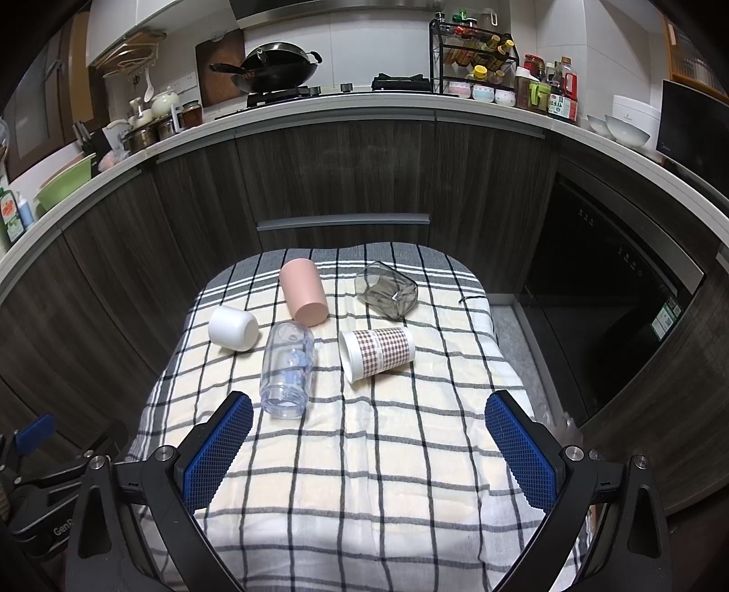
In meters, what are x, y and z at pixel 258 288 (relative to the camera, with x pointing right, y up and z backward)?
(-0.221, 0.049, -0.538)

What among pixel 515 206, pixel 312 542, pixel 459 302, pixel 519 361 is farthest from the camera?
pixel 519 361

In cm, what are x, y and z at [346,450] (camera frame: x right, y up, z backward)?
(-2.5, -16.4, -30.6)

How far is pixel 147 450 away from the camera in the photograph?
0.911 feet

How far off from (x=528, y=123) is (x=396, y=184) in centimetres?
45.6

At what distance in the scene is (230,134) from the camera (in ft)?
2.095

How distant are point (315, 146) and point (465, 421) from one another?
763 mm

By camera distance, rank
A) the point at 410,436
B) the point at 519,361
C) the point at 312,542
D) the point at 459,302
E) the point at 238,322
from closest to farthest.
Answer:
the point at 312,542 < the point at 410,436 < the point at 238,322 < the point at 459,302 < the point at 519,361

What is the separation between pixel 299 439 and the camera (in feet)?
1.045

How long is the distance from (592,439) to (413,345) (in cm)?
62.3

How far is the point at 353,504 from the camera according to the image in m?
0.258

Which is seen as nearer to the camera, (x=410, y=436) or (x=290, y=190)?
(x=410, y=436)

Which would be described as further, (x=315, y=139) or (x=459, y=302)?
(x=315, y=139)

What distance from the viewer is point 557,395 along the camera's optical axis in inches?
27.96

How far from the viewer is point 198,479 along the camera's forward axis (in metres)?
0.064

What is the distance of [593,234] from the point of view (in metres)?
0.524

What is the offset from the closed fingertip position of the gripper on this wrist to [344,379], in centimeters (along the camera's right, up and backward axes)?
(-3.4, -5.7, -25.5)

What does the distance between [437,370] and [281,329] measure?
8.81 inches

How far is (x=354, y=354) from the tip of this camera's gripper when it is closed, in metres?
0.212

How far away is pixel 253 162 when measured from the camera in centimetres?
71.7

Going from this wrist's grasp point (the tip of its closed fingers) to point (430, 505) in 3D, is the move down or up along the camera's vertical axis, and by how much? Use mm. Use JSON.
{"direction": "down", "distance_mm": 177}

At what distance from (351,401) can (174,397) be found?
0.286 metres

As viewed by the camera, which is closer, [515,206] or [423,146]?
[423,146]

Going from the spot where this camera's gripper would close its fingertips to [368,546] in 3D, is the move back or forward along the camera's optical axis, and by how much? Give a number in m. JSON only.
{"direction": "forward", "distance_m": 0.092}

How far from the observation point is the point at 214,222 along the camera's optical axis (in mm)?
858

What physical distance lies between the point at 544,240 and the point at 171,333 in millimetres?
1392

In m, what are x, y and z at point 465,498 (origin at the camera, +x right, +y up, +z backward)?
(0.110, -0.209, -0.251)
